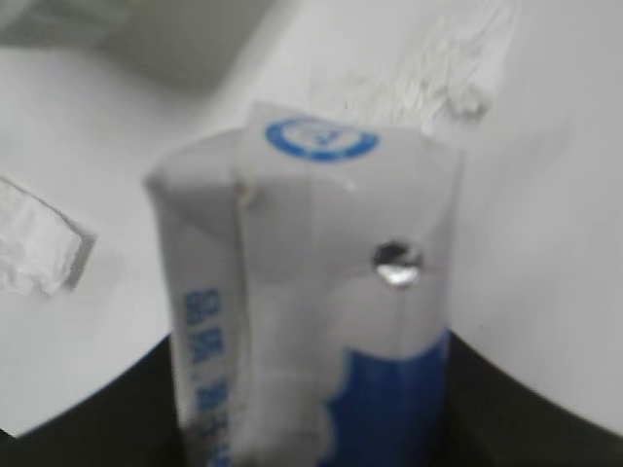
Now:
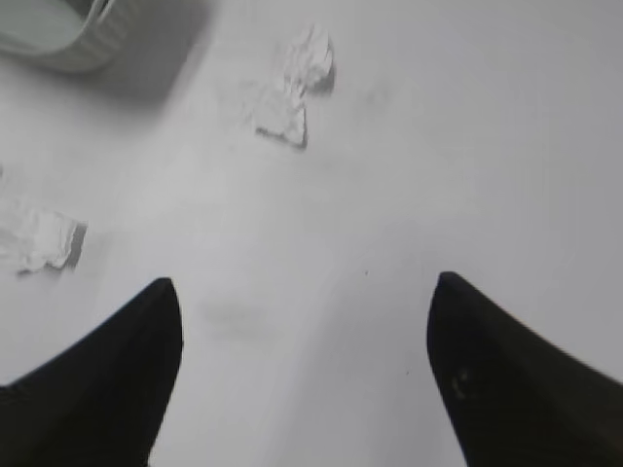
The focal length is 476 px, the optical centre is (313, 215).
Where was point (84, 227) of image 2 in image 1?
[92, 238]
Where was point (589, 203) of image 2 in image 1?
out of view
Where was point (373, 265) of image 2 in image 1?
hidden
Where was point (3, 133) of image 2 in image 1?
out of view
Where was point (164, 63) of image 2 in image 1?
[240, 21]
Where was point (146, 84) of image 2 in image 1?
[209, 48]
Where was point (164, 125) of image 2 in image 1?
[225, 118]
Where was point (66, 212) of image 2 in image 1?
[72, 212]
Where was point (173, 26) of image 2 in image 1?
out of view
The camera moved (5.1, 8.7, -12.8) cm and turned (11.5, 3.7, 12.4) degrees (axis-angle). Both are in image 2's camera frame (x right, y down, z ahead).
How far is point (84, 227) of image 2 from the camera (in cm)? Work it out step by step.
Same point in image 1: (92, 238)
Lens distortion: small
With the camera's turn undone = (92, 238) rotated by (-11.5, -3.7, -12.4) degrees = (65, 393)
Shift in y = 393 − 227 = 166 px
Pixels from centre = 393 − 215 = 178 px
Depth = (focal length × move down − pixels from centre × move ahead) / shift = (476 × 8.7 − 178 × (-12.8)) / 166 = (4141.2 − (-2278.4)) / 166 = 6419.6 / 166 = 38.7 cm
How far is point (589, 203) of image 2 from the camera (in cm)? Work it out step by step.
Same point in image 1: out of view, so can't triangulate
Estimated depth ≈ 41.6 cm
